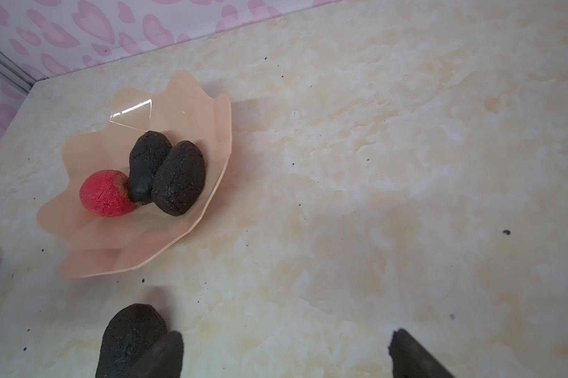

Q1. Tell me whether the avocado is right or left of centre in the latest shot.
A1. left

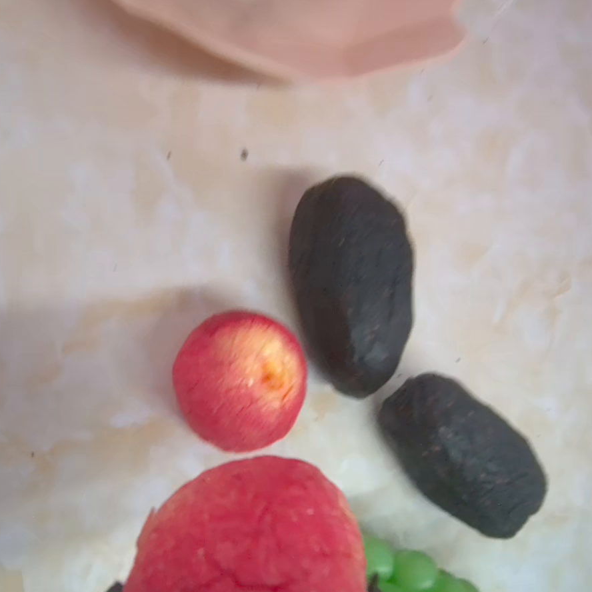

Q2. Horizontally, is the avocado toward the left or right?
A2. right

